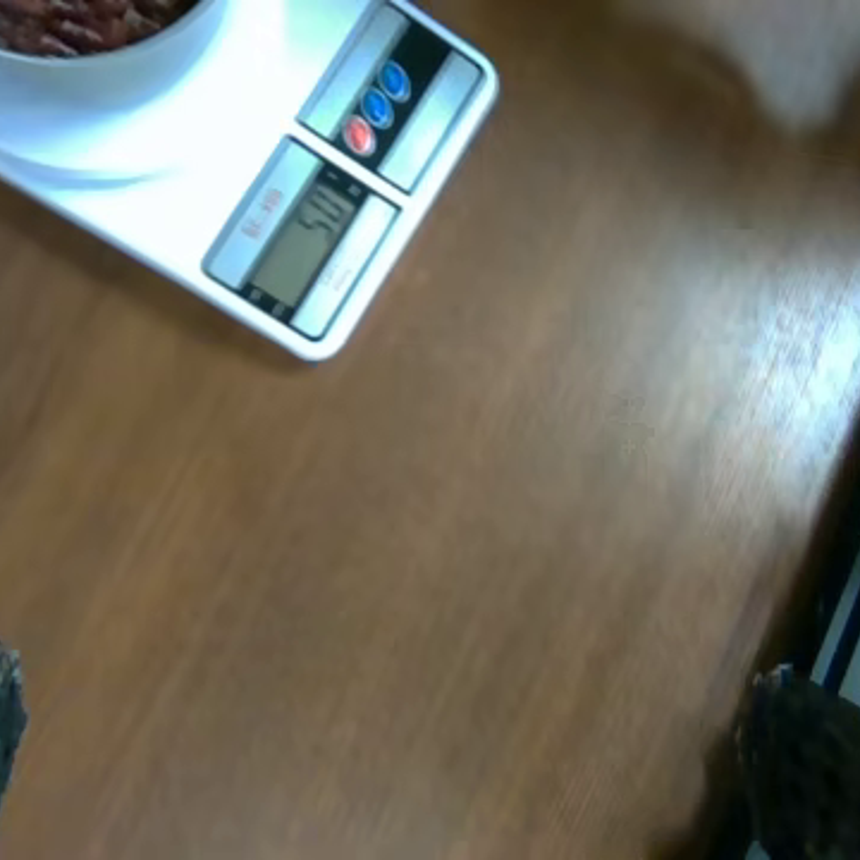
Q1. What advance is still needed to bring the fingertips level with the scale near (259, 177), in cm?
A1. 25.2 centimetres ahead.

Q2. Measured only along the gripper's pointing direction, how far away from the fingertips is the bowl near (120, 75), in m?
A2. About 0.213 metres along the axis.

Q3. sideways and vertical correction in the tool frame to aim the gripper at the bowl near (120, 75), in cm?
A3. Shift 9.2 centimetres to the left and 6.6 centimetres up.

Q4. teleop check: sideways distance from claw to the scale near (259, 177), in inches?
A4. Best guess: 2.1 inches to the left.

